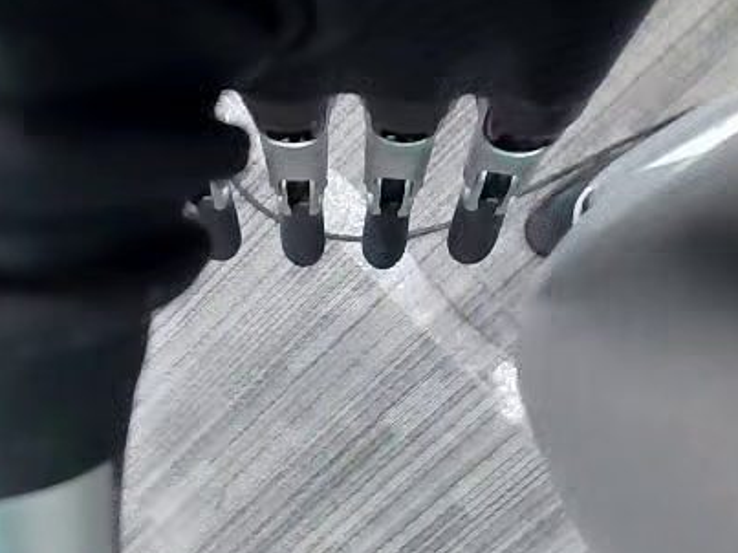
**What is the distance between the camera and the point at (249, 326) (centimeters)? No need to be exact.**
62 centimeters

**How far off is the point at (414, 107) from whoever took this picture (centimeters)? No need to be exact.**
11 centimeters

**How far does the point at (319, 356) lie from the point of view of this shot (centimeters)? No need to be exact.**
61 centimeters

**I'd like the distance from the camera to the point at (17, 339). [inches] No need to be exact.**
2 inches

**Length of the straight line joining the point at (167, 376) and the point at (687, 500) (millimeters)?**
603 millimeters

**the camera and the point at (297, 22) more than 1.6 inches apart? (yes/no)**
Yes

